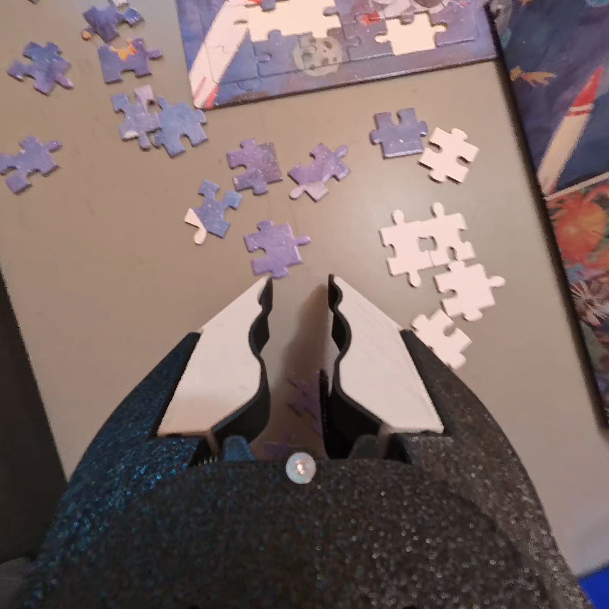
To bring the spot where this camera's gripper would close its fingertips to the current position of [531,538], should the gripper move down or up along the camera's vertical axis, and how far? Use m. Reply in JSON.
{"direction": "down", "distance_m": 0.057}

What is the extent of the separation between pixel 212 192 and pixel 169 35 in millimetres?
117

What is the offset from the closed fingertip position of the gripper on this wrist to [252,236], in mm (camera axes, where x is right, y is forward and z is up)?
(-32, 10, 28)

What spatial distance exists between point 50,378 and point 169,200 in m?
0.129

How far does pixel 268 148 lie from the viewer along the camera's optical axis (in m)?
0.168

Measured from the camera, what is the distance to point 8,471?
134 mm

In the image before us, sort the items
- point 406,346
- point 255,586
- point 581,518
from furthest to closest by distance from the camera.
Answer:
point 581,518 > point 406,346 > point 255,586

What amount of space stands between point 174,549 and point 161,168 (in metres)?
0.193

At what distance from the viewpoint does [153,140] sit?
16.7 centimetres

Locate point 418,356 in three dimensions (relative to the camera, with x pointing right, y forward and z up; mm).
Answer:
(37, 82, -17)

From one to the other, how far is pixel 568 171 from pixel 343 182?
13.5cm

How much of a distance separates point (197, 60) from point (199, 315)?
0.567 ft

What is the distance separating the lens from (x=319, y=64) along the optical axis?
0.571 ft

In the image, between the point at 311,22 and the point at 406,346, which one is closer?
the point at 406,346

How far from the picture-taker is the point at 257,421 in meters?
0.073

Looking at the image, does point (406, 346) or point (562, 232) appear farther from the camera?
point (562, 232)

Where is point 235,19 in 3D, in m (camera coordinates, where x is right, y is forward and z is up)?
(-0.048, 0.176, 0.196)

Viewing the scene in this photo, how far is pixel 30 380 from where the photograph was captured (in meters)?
0.150

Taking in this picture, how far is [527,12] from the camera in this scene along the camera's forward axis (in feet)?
0.525

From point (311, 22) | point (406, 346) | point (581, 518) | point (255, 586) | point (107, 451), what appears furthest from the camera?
point (311, 22)

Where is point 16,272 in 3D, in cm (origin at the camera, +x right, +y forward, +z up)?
(-17.8, 15.8, 2.0)

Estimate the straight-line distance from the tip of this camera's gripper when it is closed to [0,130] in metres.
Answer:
0.220

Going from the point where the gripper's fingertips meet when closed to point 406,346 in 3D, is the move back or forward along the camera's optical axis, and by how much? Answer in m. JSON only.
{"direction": "back", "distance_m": 0.066}

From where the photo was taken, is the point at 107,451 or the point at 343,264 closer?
the point at 107,451

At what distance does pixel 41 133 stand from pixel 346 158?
20.0 cm

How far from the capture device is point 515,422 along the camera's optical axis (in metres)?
0.157

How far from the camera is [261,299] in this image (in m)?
0.113
